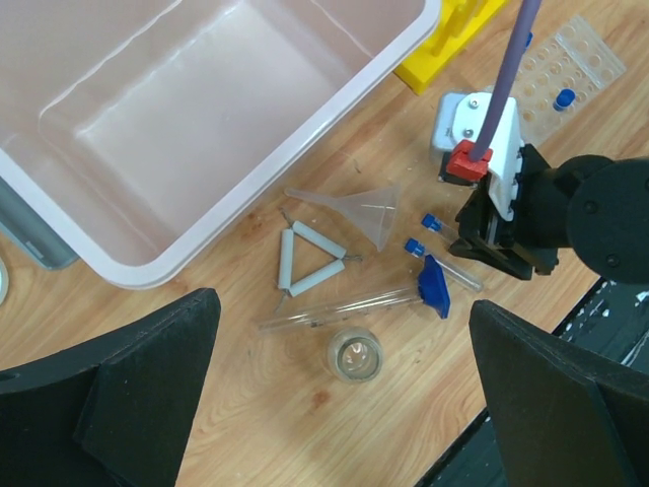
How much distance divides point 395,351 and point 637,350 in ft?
0.79

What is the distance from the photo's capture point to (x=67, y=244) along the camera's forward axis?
0.27m

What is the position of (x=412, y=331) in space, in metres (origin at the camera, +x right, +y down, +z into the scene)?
(0.082, 0.082, 0.406)

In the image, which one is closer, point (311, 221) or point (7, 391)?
point (7, 391)

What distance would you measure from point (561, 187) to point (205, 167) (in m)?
0.30

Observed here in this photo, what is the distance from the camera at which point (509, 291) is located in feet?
1.36

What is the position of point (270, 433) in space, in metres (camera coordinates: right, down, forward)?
(-0.048, 0.168, 0.386)

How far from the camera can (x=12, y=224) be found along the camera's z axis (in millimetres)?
267

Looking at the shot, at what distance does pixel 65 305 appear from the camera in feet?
1.29

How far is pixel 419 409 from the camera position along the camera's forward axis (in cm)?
39.6

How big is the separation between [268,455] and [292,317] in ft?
0.40

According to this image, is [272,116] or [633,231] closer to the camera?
[633,231]

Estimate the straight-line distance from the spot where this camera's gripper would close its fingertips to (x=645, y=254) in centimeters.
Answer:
14.4

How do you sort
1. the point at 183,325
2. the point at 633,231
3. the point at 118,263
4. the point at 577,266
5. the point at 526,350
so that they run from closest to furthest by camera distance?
the point at 526,350 < the point at 183,325 < the point at 633,231 < the point at 118,263 < the point at 577,266

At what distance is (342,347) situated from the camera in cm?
32.3

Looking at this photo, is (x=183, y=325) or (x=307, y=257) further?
(x=307, y=257)

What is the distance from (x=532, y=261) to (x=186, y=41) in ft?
1.21

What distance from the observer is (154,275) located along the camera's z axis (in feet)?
0.85

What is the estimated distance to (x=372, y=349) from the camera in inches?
12.83

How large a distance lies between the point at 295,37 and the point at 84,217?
0.27 metres

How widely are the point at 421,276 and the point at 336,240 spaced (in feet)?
0.28

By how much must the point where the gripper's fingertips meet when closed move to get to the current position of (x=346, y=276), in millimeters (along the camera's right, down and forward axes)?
(15, 11, 261)

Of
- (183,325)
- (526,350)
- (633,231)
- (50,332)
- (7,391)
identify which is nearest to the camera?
(7,391)

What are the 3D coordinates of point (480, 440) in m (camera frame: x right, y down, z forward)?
(0.144, 0.183, 0.395)

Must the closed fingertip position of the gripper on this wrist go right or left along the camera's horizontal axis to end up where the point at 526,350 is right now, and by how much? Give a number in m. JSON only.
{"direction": "right", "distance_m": 0.041}

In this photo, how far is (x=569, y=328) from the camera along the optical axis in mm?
415

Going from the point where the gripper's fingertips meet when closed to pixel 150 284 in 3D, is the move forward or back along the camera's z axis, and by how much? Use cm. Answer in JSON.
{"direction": "forward", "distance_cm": 11.1}
